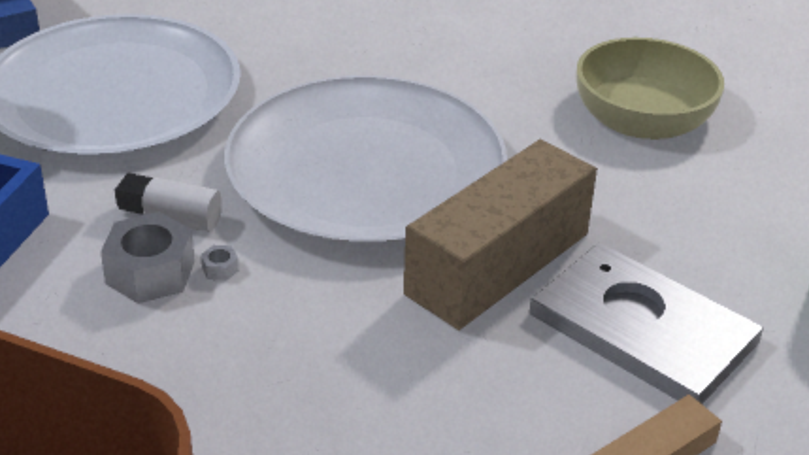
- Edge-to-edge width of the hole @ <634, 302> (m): 0.028 m
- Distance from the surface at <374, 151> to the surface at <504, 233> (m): 0.136 m
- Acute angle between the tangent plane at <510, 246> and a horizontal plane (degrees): 90°
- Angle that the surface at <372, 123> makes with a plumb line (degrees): 88°
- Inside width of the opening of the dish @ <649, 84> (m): 0.076 m
